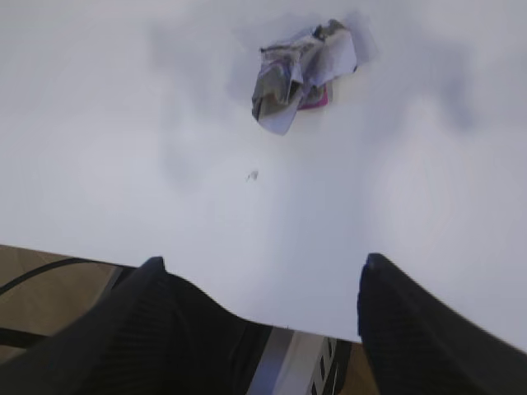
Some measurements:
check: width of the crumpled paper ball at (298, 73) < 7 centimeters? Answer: yes
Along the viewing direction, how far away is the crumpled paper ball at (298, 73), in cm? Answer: About 18.2 centimeters from the camera.
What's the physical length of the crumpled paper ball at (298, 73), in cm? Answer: close to 5.8 centimeters
